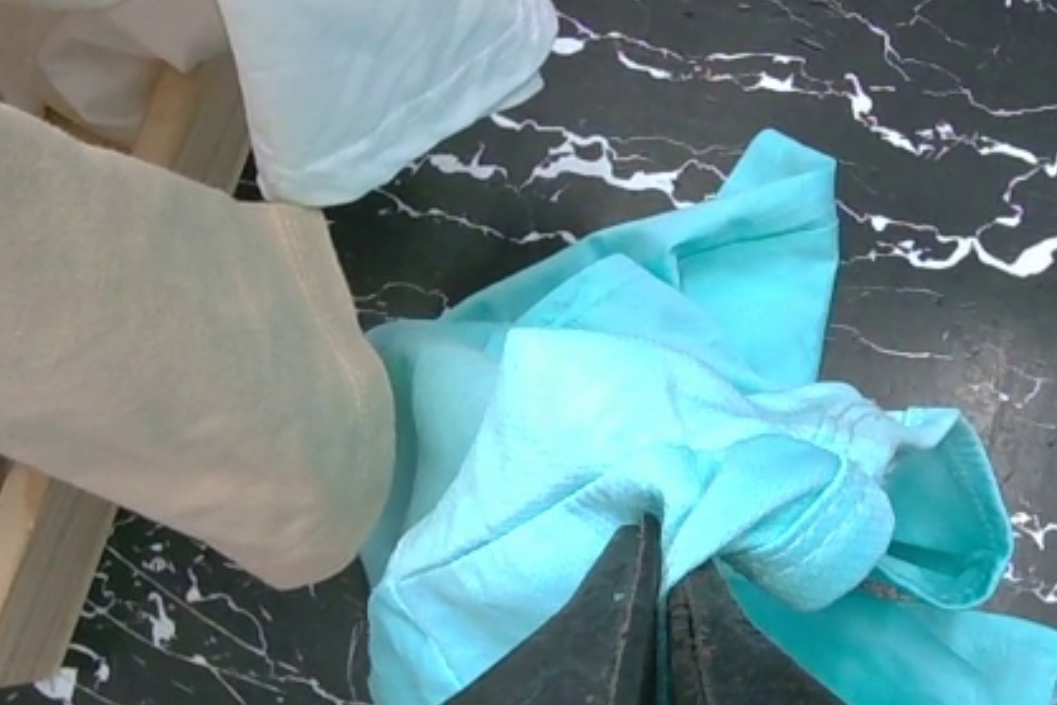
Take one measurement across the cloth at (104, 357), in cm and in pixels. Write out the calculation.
Real span ≈ 6.5 cm
Endpoints: (62, 478), (171, 172)
Span in pixels = √((171 - 62)² + (478 - 172)²) = 325 px
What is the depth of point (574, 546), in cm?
15.2
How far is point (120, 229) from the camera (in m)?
0.181
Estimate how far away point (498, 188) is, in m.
0.440
